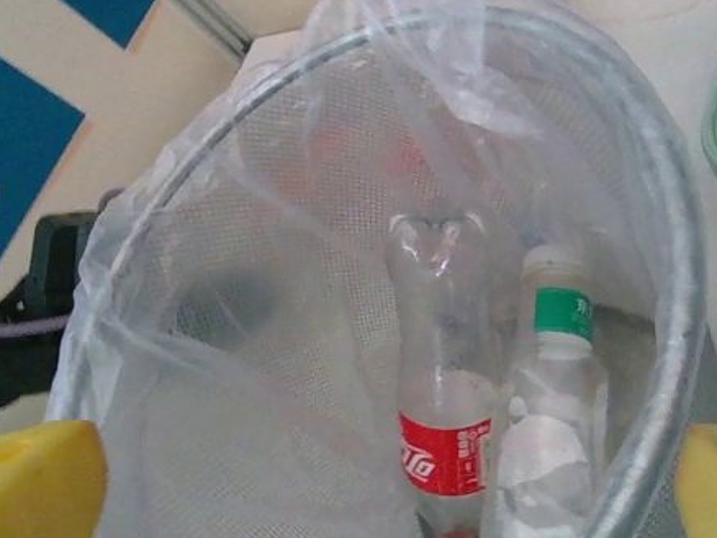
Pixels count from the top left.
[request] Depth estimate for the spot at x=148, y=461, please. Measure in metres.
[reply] 0.290 metres.
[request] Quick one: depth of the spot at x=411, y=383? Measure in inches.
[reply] 14.7 inches.
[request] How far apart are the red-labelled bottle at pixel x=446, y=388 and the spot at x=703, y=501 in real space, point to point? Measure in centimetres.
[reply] 28.0 centimetres.
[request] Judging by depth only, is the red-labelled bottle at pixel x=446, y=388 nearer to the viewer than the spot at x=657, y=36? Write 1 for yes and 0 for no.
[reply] 1
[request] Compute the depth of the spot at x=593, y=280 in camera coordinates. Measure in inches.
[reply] 15.1 inches.
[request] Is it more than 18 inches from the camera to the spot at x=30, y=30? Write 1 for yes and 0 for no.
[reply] 1
